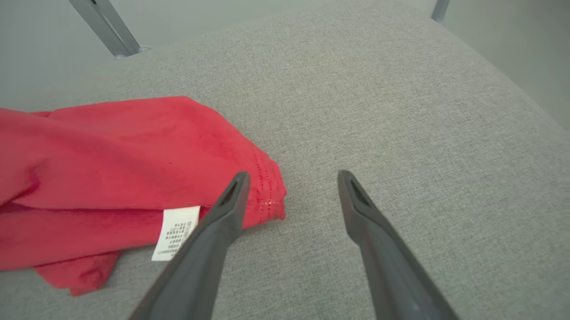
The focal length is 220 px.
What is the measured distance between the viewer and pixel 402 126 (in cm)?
20.6

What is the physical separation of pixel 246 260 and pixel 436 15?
960 mm

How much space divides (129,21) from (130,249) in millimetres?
604

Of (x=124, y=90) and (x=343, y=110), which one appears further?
(x=124, y=90)

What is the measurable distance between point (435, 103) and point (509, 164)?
82 millimetres

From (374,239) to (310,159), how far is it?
12.5 cm

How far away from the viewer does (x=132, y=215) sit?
15.0cm

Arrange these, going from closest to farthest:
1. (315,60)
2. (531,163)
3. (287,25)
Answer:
1. (531,163)
2. (315,60)
3. (287,25)

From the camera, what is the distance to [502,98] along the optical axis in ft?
0.72

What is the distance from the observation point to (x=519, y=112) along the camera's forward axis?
0.21 metres

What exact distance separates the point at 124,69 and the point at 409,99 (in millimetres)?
366

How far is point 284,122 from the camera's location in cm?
21.6

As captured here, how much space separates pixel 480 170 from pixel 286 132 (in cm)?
17.0

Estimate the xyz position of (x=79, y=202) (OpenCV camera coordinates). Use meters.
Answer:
(-0.135, 0.029, 0.140)

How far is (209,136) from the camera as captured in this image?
0.18 meters

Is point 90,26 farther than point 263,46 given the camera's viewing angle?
Yes

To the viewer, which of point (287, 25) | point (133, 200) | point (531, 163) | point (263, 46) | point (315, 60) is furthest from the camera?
point (287, 25)

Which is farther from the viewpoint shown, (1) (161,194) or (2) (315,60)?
(2) (315,60)

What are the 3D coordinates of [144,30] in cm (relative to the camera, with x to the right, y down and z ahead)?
(-35.9, -33.2, 54.9)

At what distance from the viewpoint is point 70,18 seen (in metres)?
0.48

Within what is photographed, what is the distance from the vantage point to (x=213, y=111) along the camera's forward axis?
0.19m

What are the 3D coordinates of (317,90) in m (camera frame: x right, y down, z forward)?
(0.036, -0.073, 0.236)

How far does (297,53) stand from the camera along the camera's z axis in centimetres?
27.3
